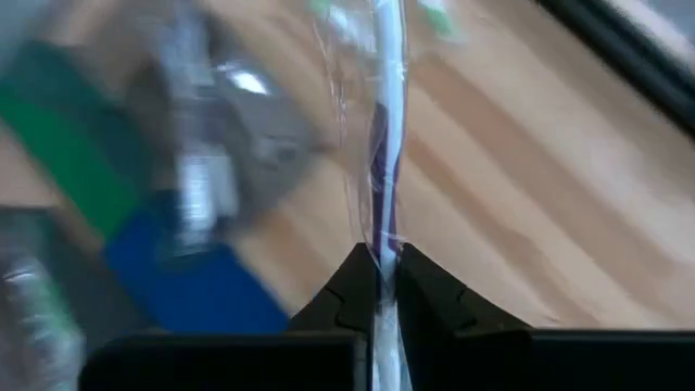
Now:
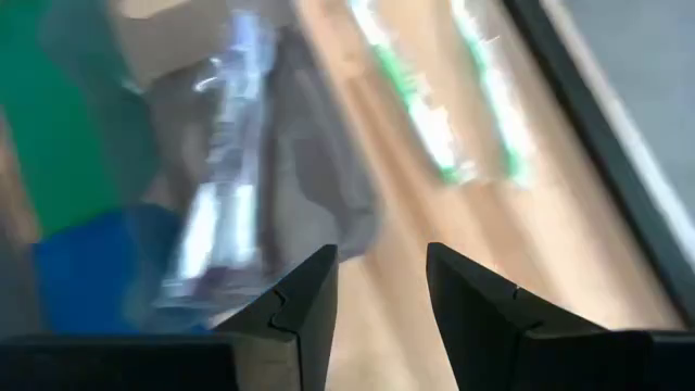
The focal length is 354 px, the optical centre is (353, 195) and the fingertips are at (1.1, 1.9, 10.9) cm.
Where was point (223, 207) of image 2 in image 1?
[207, 173]
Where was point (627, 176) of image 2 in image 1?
out of view
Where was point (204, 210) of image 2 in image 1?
[194, 177]
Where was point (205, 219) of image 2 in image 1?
[198, 185]
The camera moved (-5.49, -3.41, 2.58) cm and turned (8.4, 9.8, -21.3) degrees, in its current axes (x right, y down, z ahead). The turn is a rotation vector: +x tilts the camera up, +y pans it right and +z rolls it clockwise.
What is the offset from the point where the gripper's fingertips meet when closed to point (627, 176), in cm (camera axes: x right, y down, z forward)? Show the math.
Match in image 1: out of view, so can't triangulate
Depth by eye ≈ 24.9 cm
Right of the camera ≈ 19.5 cm
Down from the camera ≈ -1.4 cm
From the fingertips = (right, down, depth) − fingertips = (19.5, -1.4, 24.9) − (1.1, 1.9, 10.9) = (18.4, -3.3, 14.0) cm
Would closing now pinch that exact spot? no
